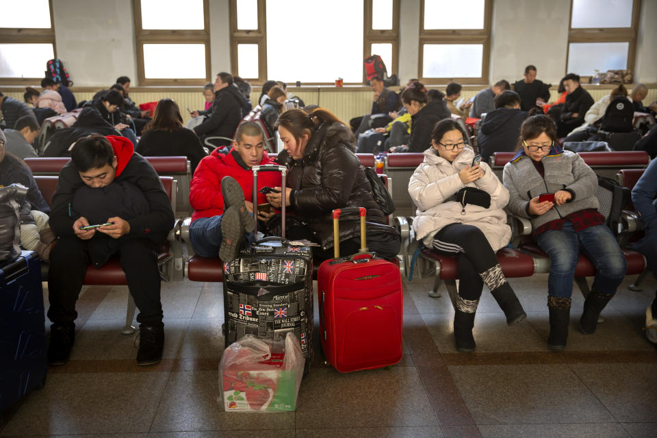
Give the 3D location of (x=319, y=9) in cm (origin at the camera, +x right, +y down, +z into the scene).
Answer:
(-15, -376, 974)

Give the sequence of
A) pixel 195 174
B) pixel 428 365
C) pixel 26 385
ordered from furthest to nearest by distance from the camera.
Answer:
1. pixel 195 174
2. pixel 428 365
3. pixel 26 385

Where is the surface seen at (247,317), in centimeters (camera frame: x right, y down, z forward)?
(-33, 40, 221)

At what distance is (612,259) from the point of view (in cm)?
257

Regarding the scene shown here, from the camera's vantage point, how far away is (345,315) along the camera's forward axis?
2.21m

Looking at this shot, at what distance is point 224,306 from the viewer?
7.35 feet

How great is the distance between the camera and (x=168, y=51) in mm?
9664

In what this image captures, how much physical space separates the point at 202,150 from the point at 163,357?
2.18 meters

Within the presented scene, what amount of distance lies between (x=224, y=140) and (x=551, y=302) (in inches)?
167

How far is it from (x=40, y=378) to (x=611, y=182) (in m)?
2.91

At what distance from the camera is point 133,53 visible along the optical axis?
9516mm

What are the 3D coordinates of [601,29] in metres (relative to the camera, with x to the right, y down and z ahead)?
(4.81, -3.34, 9.56)

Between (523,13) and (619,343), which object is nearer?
(619,343)

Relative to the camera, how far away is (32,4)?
936 cm

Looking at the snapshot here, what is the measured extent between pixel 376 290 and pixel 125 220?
1.19 m

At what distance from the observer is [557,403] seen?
2.12 meters

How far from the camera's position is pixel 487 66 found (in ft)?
32.2

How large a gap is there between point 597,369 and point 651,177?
106cm

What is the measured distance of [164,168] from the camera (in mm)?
3457

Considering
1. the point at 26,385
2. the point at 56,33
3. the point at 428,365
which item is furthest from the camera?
the point at 56,33

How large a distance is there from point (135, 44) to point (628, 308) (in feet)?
29.6

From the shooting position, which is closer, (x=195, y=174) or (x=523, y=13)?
(x=195, y=174)

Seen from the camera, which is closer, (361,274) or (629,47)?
(361,274)
